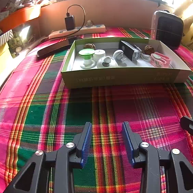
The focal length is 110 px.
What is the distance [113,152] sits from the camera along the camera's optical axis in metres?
0.106

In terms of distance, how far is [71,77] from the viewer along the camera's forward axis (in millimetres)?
154

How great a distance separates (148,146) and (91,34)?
0.425 metres

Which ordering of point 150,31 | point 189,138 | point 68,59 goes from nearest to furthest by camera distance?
point 189,138
point 68,59
point 150,31

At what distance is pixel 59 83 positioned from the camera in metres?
0.190

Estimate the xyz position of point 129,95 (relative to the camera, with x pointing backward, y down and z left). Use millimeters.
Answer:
(-158, -2, -52)

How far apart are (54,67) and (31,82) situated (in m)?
0.064

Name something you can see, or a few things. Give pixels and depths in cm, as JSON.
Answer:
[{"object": "green box", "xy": [120, 77], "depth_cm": 15.7}]

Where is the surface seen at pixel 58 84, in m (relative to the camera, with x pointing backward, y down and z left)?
(-0.188, -0.022, 0.072)

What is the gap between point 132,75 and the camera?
6.08 inches

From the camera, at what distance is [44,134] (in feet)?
0.414

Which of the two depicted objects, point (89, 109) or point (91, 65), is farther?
point (91, 65)

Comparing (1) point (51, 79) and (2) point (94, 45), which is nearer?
(1) point (51, 79)

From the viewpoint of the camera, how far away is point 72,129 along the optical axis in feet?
0.424

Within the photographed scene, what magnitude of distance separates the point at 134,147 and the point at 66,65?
0.160m

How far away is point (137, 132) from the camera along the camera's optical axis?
11.8cm

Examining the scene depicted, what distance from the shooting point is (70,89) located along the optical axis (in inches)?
6.97

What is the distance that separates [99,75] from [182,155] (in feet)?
0.463
